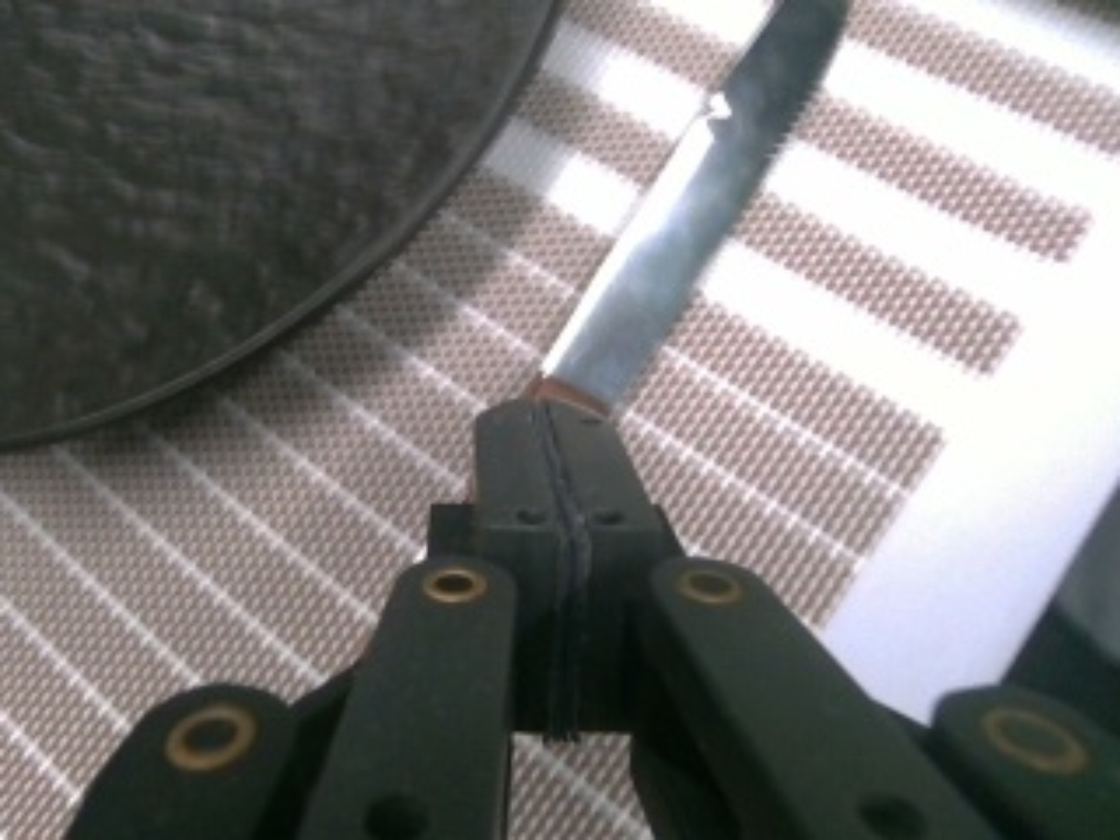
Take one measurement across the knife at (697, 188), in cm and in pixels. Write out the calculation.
True size ≈ 1.6 cm
Endpoints: (663, 168), (741, 215)
Size in pixels = √((741 − 663)² + (215 − 168)²) = 91 px
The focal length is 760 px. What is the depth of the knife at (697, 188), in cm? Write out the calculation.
Distance from the camera = focal length × true size / size in pixels = 760 × 1.6 / 91 = 13.4 cm
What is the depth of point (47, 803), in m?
0.126
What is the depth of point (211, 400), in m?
0.137
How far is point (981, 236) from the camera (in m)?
0.125
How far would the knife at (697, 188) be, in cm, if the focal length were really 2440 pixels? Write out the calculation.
Distance from the camera = focal length × true size / size in pixels = 2440 × 1.6 / 91 = 42.9 cm
